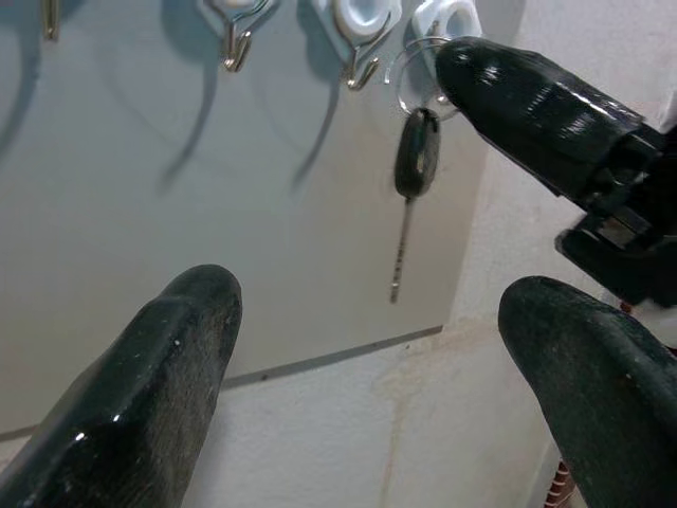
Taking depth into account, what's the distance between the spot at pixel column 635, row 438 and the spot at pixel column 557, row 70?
11.4 centimeters
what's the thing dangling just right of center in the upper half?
It's a key with a black head on a metal ring.
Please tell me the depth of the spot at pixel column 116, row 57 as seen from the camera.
15.6 centimeters
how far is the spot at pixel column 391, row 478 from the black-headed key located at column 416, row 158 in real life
32.2 centimeters
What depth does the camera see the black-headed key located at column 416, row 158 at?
16.4 centimeters
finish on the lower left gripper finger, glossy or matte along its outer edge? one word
Glossy
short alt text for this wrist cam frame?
Key hanging from a wall hook
